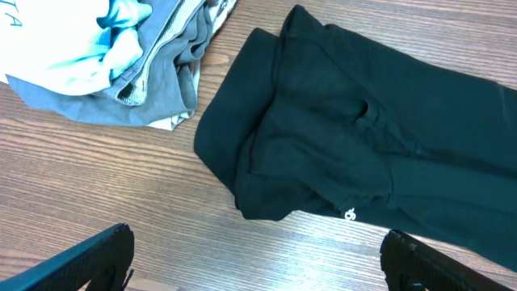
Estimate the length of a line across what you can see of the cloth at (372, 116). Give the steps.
Real size ≈ 20.1 cm
Edge pixels: (352, 219), (386, 47)
Size in pixels = √((386 - 352)² + (219 - 47)²) = 175 px
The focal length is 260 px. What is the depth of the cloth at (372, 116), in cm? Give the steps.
Distance from the camera = focal length × real size / size in pixels = 260 × 20.1 / 175 = 29.9 cm
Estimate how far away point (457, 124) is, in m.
0.289
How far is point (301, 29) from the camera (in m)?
0.296
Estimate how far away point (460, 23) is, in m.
0.300
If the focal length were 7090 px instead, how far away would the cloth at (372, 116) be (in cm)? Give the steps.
Distance from the camera = focal length × real size / size in pixels = 7090 × 20.1 / 175 = 814.3 cm
